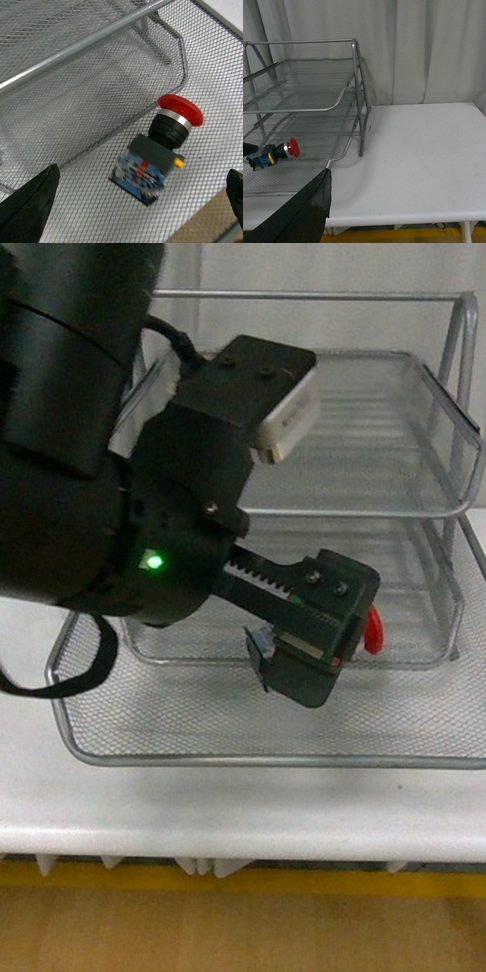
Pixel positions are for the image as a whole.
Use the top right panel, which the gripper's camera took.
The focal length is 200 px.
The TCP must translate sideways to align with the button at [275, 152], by 208 millimetres left.
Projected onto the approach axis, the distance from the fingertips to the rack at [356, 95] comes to 393 millimetres.
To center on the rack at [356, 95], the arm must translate left.
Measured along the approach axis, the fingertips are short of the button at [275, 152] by 202 millimetres.
